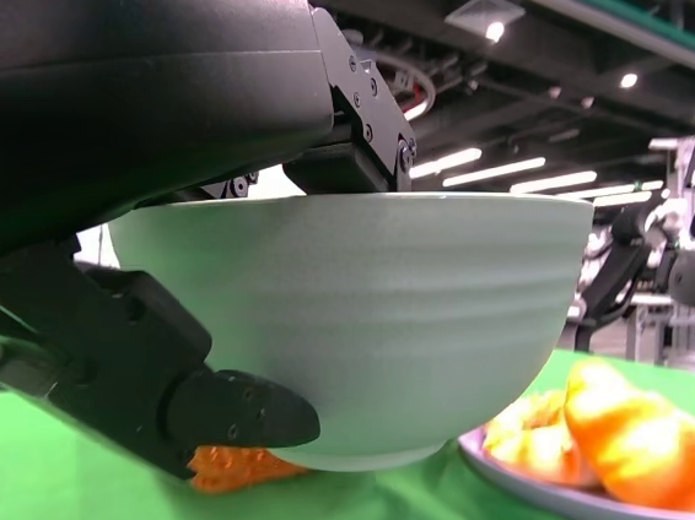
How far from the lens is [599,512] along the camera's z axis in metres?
0.255

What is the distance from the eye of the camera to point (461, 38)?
4.388 meters

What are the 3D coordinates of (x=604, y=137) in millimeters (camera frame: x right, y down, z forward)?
(3343, -1589, 6223)

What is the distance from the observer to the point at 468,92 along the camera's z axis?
5.627 metres

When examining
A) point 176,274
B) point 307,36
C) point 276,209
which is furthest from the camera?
point 176,274

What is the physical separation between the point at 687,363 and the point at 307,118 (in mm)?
2847

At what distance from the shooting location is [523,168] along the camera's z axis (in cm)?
640.2

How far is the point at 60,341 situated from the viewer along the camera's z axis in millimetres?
88

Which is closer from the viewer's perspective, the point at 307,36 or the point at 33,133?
the point at 33,133

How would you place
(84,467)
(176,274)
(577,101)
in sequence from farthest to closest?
1. (577,101)
2. (84,467)
3. (176,274)

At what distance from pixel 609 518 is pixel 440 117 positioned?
6.146 metres

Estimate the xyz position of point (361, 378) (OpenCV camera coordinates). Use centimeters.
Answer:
(0.4, 3.7, 15.1)

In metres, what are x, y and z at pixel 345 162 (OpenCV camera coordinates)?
(-0.001, -0.028, 0.136)

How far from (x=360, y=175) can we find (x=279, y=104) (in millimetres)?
51

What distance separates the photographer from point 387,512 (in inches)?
11.22

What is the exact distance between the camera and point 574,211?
15.8cm

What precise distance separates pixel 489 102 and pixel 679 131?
2.454 meters

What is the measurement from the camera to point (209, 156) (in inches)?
3.32

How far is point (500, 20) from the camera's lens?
409.8 centimetres

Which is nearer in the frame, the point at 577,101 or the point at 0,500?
the point at 0,500

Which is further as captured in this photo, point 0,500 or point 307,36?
point 0,500

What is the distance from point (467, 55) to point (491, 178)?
2.035 m

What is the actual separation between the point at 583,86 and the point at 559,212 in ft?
19.155
